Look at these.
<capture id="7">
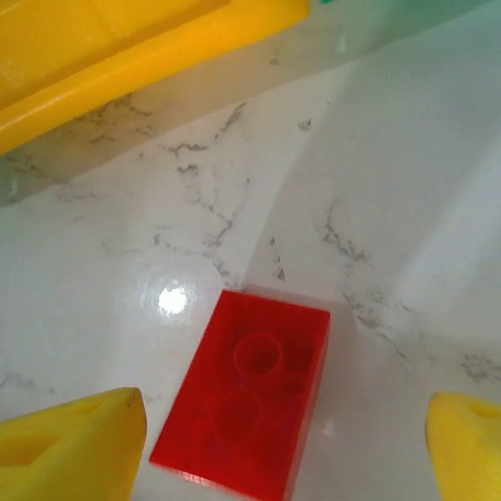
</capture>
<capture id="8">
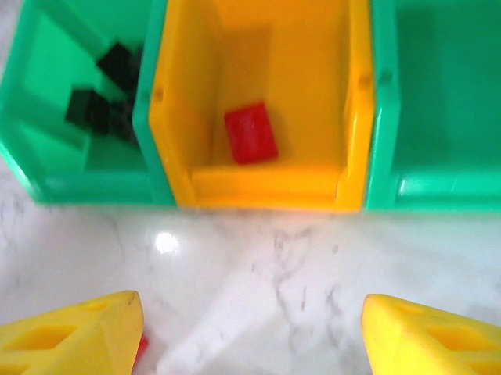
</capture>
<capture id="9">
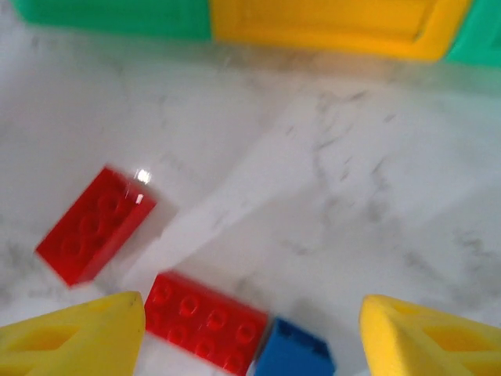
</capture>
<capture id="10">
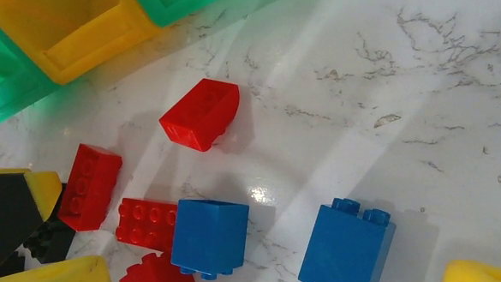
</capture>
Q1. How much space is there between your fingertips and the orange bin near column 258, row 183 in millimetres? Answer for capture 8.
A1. 105

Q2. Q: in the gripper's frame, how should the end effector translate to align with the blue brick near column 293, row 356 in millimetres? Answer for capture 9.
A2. right: 19; down: 57

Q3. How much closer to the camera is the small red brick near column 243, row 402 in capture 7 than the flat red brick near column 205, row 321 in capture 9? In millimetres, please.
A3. 58

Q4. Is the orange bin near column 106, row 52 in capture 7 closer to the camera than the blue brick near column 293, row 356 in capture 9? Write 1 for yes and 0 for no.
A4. 1

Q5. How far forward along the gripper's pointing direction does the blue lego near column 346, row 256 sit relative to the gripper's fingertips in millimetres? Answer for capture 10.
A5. 48

